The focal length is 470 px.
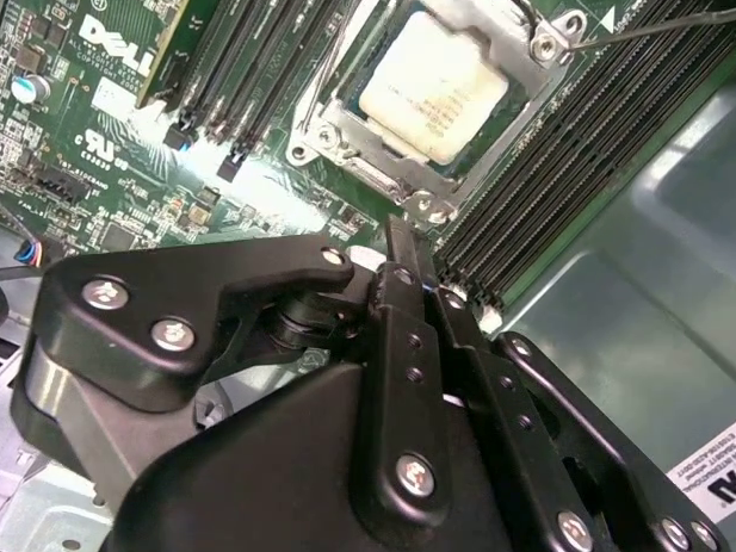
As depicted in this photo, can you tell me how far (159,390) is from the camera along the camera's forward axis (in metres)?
0.07

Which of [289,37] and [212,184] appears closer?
[289,37]

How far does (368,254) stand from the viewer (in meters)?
0.14

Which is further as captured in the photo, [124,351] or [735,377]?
[735,377]

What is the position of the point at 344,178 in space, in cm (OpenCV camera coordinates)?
(-1.0, -4.0, 19.1)

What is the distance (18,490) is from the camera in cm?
15.1

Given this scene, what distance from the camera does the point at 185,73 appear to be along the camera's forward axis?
0.16 metres

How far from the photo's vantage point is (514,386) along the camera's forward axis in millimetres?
95

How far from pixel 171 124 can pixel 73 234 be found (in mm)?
76

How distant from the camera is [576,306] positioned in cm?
19.2

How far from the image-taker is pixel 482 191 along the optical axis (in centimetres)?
19.4

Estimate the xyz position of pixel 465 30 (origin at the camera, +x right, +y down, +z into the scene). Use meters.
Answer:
(0.034, -0.085, 0.161)

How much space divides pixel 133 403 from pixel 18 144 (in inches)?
6.54

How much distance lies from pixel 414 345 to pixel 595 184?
0.14 meters

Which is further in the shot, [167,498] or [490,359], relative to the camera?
[490,359]

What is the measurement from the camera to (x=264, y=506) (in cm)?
5.7

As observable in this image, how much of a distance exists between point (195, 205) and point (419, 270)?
10.4 cm

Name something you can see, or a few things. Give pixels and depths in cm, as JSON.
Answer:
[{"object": "green motherboard", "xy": [116, 166], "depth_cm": 18.5}]
